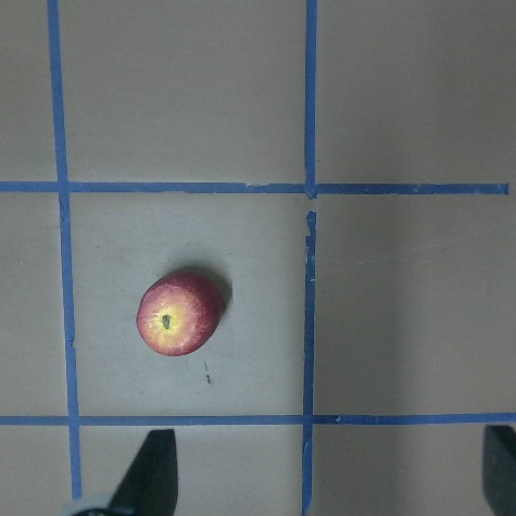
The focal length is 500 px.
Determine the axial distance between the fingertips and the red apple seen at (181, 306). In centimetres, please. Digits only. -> 28.1
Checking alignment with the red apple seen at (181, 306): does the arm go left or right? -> left
